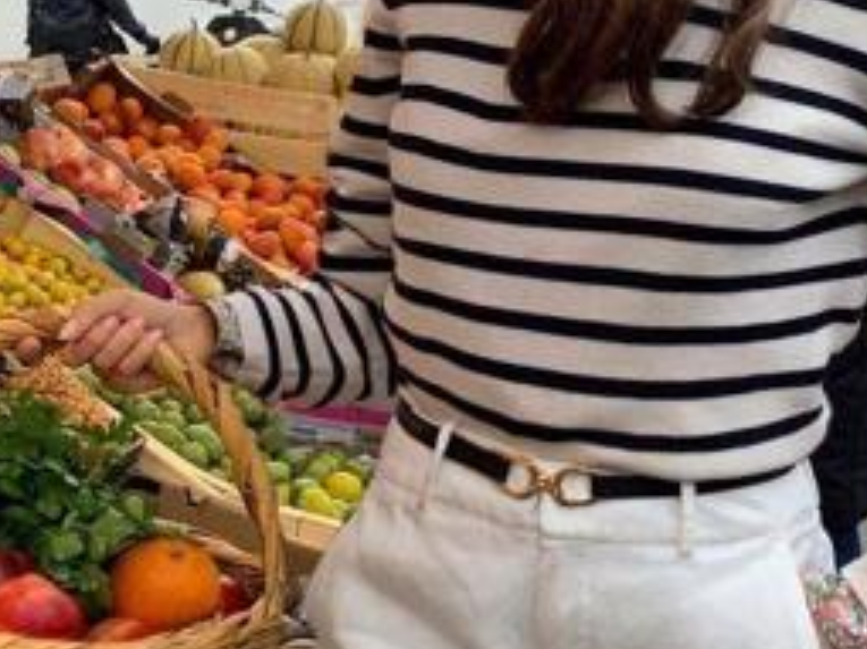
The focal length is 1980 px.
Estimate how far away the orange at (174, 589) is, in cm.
196.3
